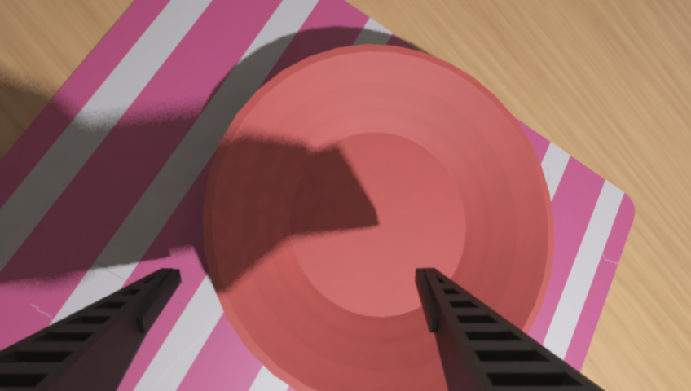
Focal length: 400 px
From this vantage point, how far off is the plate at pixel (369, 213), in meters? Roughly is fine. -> The camera is separated from the plate at pixel (369, 213) by 0.17 m.
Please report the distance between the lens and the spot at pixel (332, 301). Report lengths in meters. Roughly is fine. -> The spot at pixel (332, 301) has a depth from the camera of 0.16 m.
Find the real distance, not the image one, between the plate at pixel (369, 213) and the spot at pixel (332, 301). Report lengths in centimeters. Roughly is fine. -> Taking depth into account, the plate at pixel (369, 213) and the spot at pixel (332, 301) are 4 cm apart.
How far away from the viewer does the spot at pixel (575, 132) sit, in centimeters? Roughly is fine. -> Looking through the camera, the spot at pixel (575, 132) is about 21 cm away.
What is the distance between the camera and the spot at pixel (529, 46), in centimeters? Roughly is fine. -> From the lens, the spot at pixel (529, 46) is about 21 cm away.
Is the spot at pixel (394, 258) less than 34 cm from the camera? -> yes
